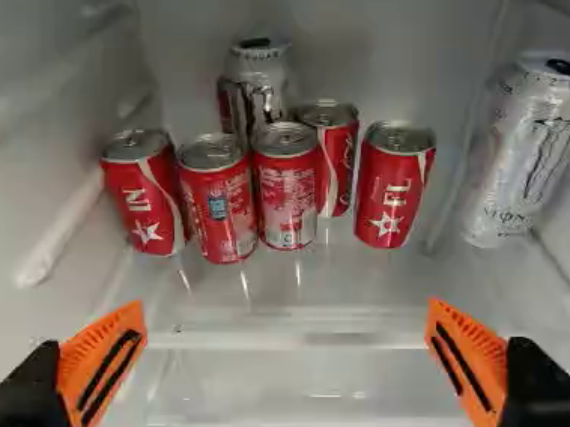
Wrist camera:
Prompt: What's the 3D distance the silver can near (257, 68) to the pale can near (530, 149)?
[a] 0.147 m
[b] 0.306 m
[c] 0.212 m
[d] 0.442 m
Response: c

Prompt: Along whichever side is longest, how long is the pale can near (530, 149)?
[a] 0.088 m
[b] 0.151 m
Response: b

Prompt: What depth does the camera see the silver can near (257, 68) at?
[a] 0.286 m
[b] 0.538 m
Response: a

